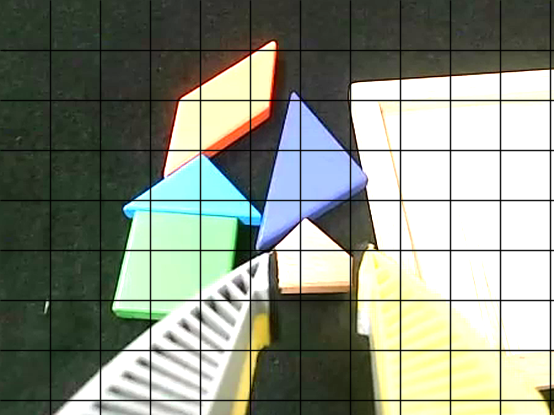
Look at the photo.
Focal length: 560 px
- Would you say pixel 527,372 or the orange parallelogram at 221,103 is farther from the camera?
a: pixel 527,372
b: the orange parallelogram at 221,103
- b
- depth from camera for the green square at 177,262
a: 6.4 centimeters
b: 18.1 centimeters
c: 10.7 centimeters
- b
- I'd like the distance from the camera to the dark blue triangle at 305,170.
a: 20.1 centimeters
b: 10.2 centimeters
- a
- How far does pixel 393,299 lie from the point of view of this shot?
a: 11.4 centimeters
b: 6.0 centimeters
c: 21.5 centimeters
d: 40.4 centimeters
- a
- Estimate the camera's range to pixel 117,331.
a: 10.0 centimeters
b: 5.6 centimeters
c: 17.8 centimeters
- c
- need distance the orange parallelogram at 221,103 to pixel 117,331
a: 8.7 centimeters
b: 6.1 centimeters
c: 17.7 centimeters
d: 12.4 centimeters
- a
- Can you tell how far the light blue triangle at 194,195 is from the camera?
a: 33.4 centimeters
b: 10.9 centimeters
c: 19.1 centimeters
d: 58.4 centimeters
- c
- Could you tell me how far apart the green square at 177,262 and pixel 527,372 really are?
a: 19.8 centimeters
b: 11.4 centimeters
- b
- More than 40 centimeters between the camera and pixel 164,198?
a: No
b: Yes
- a
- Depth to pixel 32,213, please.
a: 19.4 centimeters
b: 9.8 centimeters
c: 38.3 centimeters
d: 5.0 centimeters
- a
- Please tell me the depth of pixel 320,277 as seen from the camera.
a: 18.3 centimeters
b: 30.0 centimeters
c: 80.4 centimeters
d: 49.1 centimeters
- a
